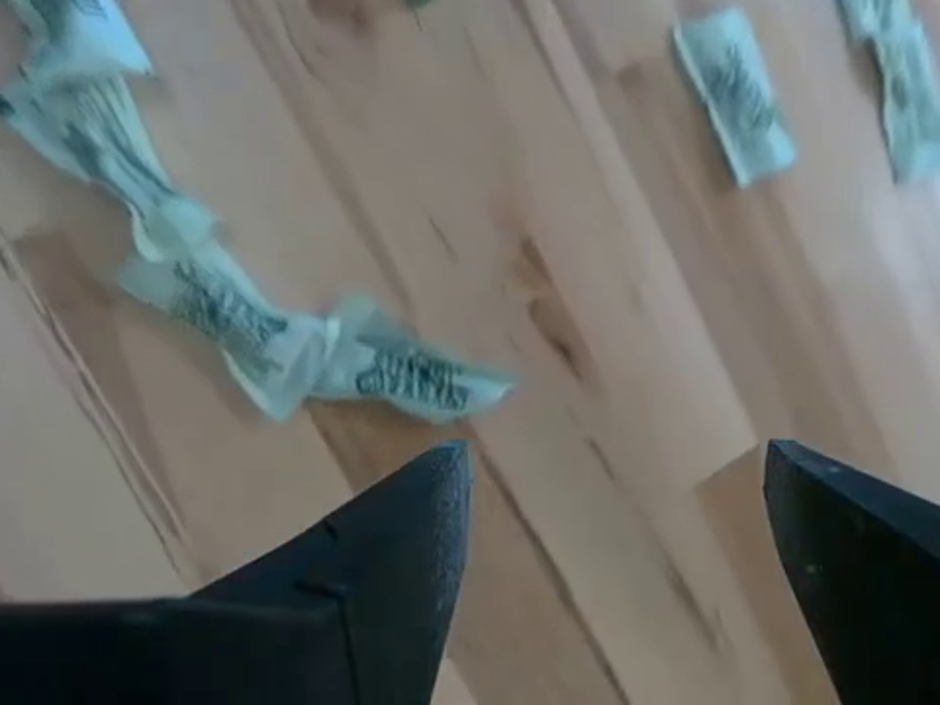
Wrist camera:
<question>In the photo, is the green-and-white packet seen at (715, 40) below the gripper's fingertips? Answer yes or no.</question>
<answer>No.</answer>
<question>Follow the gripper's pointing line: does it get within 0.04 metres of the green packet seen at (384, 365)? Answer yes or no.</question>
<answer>no</answer>
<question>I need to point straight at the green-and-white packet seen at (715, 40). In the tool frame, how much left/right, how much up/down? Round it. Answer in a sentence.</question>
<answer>The gripper should go 0.04 metres to the right and 0.08 metres up.</answer>
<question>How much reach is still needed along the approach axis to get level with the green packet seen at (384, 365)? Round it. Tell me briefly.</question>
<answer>Roughly 0.08 metres ahead of the tips.</answer>
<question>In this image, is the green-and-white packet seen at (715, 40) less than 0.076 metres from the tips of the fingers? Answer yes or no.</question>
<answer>no</answer>
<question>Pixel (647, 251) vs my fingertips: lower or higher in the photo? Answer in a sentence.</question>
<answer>In the photo, pixel (647, 251) appears higher than the fingertips.</answer>
